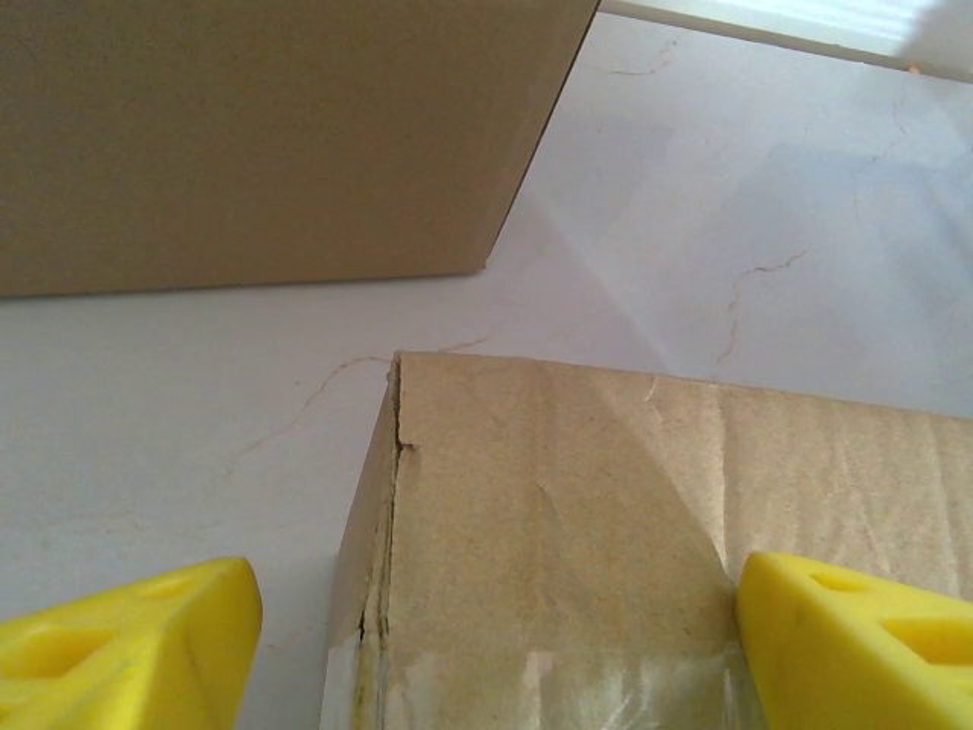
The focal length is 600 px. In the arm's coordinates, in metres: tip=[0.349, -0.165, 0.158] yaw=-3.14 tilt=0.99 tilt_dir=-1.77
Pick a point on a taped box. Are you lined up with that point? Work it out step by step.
Taped box: at (639, 533)
Where the gripper would land if lowered vertically: (497, 586)
Error right in the image ≈ 0.020 m
Error up in the image ≈ 0.008 m
Image right, in the arm's axes = (cos(yaw), sin(yaw)) = (cos(-3.14), sin(-3.14)) = (-1.000, -0.002)
Image up, in the arm's axes = (-sin(yaw), cos(yaw)) = (0.002, -1.000)
Move = error right × image right + error up × image up = 0.020 × (-1.000, -0.002) + 0.008 × (0.002, -1.000) = (-0.020, -0.008) m
New position = tip + move = (0.349, -0.165) + (-0.020, -0.008) = (0.329, -0.173) m
Length of the move = √((-0.020)² + (-0.008)²) = 0.022 m
Lined up (within 0.02 m)? 0.022 ≥ 0.02, so no
